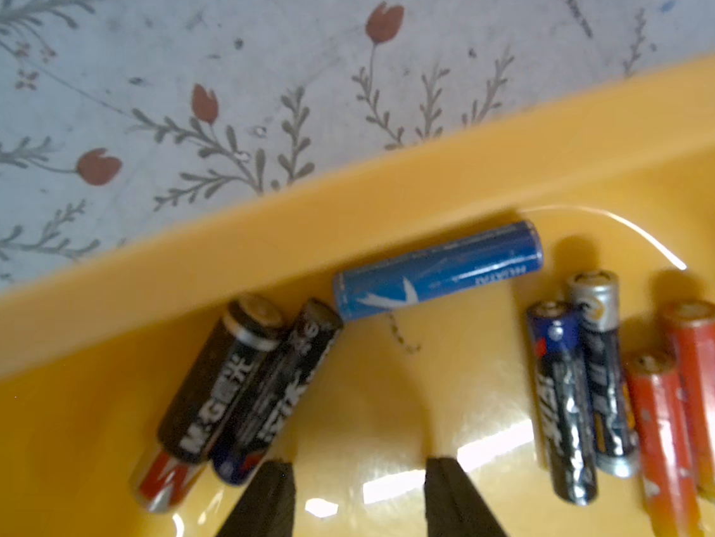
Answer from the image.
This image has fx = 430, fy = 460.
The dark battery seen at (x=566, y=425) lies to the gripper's right.
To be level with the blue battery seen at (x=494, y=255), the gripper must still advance 1.1 cm.
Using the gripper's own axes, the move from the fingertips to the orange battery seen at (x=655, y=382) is 5.9 cm to the right, 2.4 cm up and 0.4 cm forward.
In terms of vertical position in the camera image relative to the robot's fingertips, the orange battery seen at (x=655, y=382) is further up.
